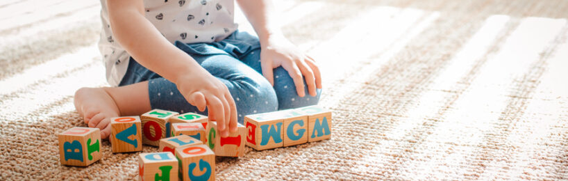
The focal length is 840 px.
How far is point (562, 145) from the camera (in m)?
1.000
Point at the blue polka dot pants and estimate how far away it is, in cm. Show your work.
Pixel: (230, 72)
Endpoints: (126, 72), (321, 90)
Size in pixels = sqrt((321 - 126)**2 + (90 - 72)**2) = 196 px
Physical size ~ 25.0 cm
Depth = focal length * physical size / size in pixels = 840 * 25.0 / 196 = 107.1 cm
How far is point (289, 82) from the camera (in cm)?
107.8
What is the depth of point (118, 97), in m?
1.064
